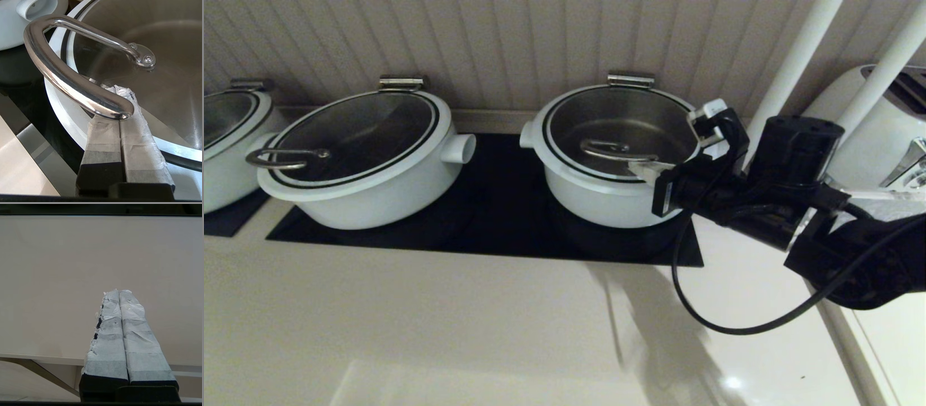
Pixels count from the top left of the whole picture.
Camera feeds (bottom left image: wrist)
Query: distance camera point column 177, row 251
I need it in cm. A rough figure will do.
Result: 31 cm
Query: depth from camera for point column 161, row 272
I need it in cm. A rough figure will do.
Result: 29 cm
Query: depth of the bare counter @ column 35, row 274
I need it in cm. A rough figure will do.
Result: 29 cm
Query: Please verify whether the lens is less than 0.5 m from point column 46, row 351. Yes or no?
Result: Yes
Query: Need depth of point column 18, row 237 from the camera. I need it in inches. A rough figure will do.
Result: 13 in
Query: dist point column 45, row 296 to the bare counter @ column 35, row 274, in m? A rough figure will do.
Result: 0.05 m
